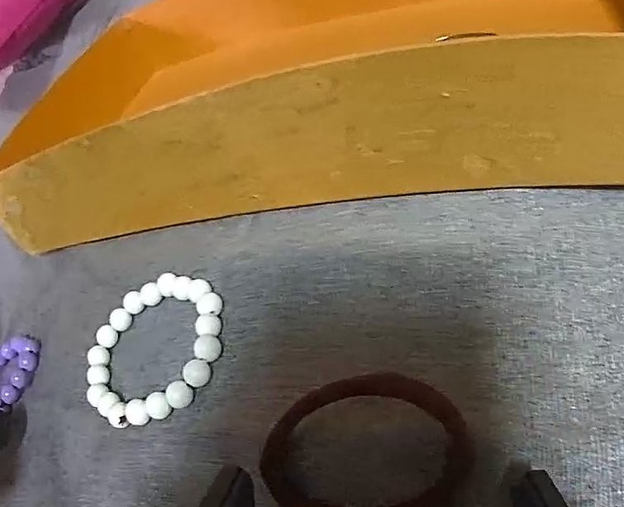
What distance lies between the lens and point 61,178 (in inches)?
8.65

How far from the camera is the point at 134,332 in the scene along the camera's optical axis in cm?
20.2

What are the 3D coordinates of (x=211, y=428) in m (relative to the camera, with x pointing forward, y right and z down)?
(0.158, -0.034, 0.056)

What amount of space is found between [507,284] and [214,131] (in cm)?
11.6

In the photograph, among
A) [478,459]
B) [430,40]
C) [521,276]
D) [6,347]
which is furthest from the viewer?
[430,40]

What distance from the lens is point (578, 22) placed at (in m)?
0.239

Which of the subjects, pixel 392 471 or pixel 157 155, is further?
pixel 157 155

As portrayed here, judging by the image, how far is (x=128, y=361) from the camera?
19.3cm

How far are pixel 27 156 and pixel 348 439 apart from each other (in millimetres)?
270

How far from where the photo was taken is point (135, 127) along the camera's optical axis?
7.40 inches

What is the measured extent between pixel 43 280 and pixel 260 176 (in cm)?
15.7

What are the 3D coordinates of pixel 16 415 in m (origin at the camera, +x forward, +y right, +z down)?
(0.205, -0.144, 0.069)

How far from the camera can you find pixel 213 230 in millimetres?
223

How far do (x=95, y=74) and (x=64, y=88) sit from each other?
0.034 metres

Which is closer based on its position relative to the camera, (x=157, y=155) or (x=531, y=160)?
(x=531, y=160)

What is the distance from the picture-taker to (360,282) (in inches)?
6.83

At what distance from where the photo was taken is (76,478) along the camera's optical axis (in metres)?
0.167

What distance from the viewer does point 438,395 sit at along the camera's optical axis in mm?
134

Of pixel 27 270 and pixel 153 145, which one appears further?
pixel 27 270

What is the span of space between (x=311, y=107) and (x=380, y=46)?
143 mm

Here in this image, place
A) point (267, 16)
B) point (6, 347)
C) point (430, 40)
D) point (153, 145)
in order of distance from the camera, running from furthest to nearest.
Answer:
1. point (267, 16)
2. point (430, 40)
3. point (6, 347)
4. point (153, 145)

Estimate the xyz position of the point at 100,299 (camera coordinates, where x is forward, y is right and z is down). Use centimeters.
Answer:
(22.7, -10.1, 1.9)

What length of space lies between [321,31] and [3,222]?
9.19 inches
